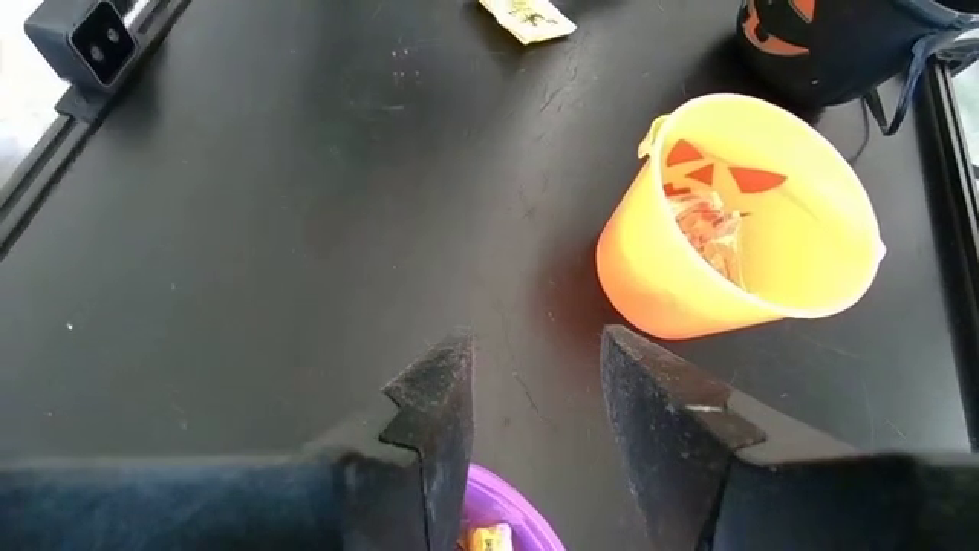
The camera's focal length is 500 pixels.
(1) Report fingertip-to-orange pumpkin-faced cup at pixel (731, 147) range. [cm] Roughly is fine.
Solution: 29
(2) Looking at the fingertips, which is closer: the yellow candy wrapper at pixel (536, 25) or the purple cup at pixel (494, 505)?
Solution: purple cup
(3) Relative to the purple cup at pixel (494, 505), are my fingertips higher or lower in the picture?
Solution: higher
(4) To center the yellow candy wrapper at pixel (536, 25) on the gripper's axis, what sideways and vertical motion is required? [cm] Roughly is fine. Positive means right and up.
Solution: 3, 11
